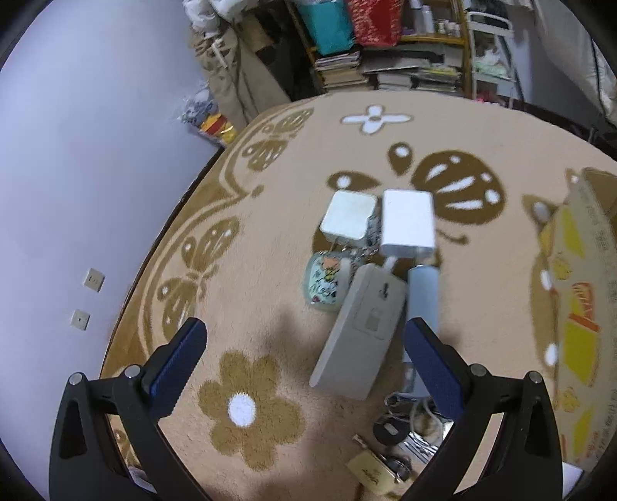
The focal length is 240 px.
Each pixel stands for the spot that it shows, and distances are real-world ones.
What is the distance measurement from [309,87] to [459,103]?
90.9 cm

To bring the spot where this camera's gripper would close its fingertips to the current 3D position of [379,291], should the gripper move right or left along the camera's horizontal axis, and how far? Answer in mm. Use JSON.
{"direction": "right", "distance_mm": 61}

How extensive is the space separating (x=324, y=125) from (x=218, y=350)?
37.7 centimetres

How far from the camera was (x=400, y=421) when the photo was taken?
0.14 m

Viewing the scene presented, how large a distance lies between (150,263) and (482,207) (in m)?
0.52

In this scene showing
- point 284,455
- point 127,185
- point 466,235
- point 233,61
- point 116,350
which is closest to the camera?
point 284,455

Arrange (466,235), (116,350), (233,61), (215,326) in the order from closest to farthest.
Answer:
(466,235) < (215,326) < (116,350) < (233,61)

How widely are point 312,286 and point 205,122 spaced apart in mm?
1112

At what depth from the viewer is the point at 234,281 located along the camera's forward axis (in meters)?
0.27

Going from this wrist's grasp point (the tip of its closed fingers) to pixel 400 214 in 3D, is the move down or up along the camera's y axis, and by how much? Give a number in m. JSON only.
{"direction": "up", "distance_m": 0.070}

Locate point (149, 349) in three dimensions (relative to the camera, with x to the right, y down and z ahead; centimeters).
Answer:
(-23.4, 14.7, 27.8)

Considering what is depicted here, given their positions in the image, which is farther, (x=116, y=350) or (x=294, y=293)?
(x=116, y=350)

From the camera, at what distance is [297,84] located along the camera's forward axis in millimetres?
1012

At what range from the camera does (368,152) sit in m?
0.29

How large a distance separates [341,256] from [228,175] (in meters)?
0.30

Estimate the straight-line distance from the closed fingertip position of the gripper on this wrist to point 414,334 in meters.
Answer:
0.06

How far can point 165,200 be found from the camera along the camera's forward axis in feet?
3.38

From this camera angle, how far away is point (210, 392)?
211 millimetres

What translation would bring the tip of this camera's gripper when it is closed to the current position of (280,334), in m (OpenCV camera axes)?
(-0.024, 0.046, 0.092)

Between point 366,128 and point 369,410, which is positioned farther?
point 366,128

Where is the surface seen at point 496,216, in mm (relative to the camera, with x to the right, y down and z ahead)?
(210, -39, 197)

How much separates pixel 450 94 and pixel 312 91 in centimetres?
67.3

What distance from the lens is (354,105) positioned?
38.1 cm

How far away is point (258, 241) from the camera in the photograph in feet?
0.94

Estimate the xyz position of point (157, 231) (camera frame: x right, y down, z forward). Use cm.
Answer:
(-74.8, -10.4, 103.3)

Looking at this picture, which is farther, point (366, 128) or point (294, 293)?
point (366, 128)

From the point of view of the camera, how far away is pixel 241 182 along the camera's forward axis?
14.74 inches
